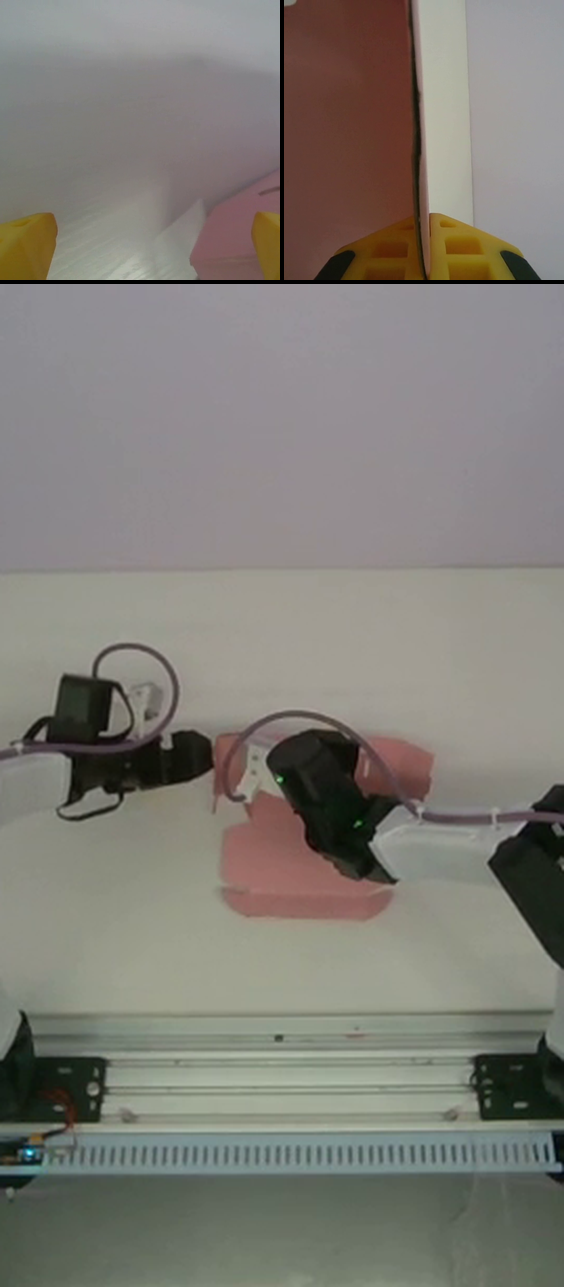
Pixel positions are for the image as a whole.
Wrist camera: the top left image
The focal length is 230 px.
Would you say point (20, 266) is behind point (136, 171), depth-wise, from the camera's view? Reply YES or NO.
NO
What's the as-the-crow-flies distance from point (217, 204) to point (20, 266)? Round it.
~5 inches
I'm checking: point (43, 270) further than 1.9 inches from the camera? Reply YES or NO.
YES
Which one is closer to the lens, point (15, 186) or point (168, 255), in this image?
Point (15, 186)
